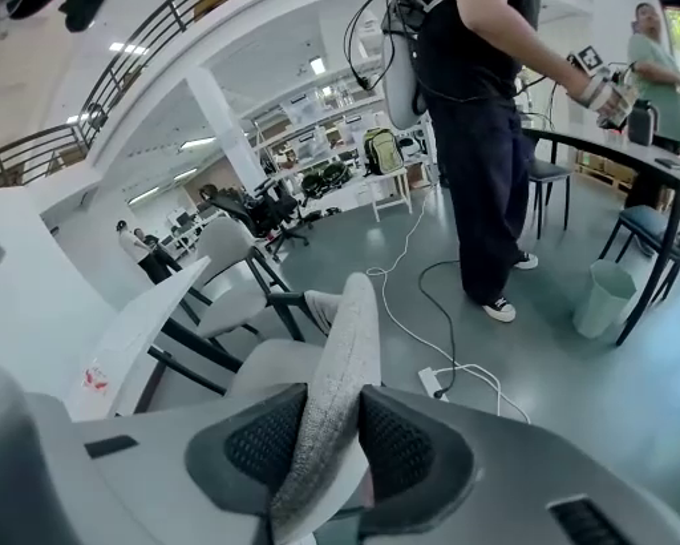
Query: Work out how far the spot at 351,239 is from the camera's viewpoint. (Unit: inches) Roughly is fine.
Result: 76 inches.
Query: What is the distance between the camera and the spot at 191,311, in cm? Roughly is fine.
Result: 90 centimetres.
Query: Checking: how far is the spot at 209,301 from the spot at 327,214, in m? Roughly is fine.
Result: 2.15 metres.
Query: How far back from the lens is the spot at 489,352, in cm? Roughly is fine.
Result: 72 centimetres.
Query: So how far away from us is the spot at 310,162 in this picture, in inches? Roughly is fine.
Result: 86 inches.
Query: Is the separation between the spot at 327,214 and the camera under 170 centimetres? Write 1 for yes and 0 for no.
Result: 0
